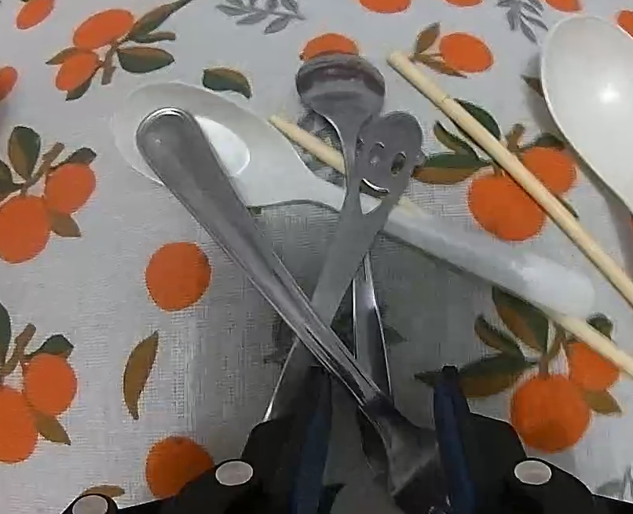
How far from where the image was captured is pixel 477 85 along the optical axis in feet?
0.536

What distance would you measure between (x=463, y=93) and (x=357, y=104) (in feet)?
0.131

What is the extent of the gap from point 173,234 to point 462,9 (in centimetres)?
14.5

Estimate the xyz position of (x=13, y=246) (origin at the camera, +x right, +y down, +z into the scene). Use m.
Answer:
(-0.106, -0.004, 0.144)

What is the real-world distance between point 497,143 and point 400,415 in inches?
3.68

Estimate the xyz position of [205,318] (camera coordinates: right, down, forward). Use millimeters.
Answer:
(-32, 18, 137)

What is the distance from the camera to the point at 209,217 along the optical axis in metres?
0.146

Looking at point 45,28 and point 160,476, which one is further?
point 45,28

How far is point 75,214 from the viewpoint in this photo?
0.148 meters

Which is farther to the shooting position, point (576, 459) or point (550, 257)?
point (550, 257)

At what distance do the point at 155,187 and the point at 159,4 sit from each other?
90mm

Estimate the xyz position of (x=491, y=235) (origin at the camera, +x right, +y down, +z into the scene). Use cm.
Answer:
(5.5, -0.7, 14.5)

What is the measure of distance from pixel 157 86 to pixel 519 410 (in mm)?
163

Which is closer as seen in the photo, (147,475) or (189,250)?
(147,475)

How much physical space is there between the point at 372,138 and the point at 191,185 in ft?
0.198

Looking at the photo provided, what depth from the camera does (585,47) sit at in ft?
0.478

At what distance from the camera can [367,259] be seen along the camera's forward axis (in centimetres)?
14.2

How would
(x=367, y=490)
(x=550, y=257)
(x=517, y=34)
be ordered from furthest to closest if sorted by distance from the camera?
(x=517, y=34)
(x=550, y=257)
(x=367, y=490)

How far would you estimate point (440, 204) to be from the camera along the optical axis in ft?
0.485

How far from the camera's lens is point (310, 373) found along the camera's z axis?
0.425 ft

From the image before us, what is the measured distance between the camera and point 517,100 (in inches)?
6.36

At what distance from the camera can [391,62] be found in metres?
0.165

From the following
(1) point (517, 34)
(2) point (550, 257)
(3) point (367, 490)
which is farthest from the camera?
(1) point (517, 34)
